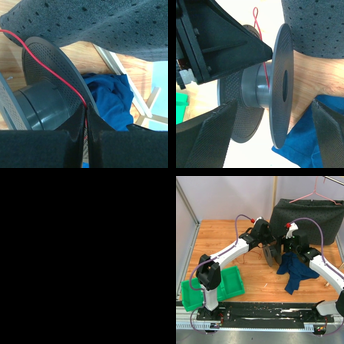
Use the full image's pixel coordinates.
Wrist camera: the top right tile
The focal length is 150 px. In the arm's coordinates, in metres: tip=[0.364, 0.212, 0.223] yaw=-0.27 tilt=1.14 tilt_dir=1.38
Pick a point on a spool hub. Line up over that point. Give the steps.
Spool hub: at (255, 85)
Going straight down, the gripper lands at: (285, 110)
Error right in the picture ≈ -0.042 m
Error up in the picture ≈ 0.034 m
Picture right, in the arm's axes = (cos(yaw), sin(yaw)) = (cos(-0.27), sin(-0.27)) = (0.964, -0.267)
Picture up, in the arm's axes = (-sin(yaw), cos(yaw)) = (0.267, 0.964)
Move = error right × picture right + error up × picture up = -0.042 × (0.964, -0.267) + 0.034 × (0.267, 0.964) = (-0.031, 0.044) m
Target = tip + move = (0.364, 0.212) + (-0.031, 0.044) = (0.333, 0.256) m
Distance to move = √((-0.031)² + 0.044²) = 0.054 m
Lined up before moving (within 0.02 m)? 0.054 ≥ 0.02, so no
